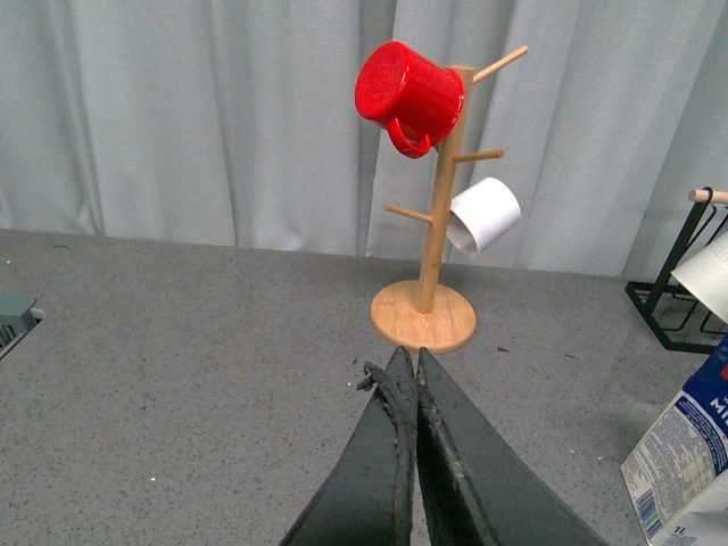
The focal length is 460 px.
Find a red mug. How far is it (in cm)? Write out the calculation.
Pixel: (407, 91)
Endpoints: (370, 57), (450, 132)
Size in pixels = √((450 − 370)² + (132 − 57)²) = 110 px
Physical size ≈ 9.4 cm
Distance from the camera = focal length × physical size ÷ size in pixels = 460 × 9.4 ÷ 110 = 39.3 cm
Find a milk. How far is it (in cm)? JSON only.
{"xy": [680, 455], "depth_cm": 33.9}
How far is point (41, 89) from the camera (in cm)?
59.0
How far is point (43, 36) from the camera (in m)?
0.56
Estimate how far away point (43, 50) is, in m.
0.57
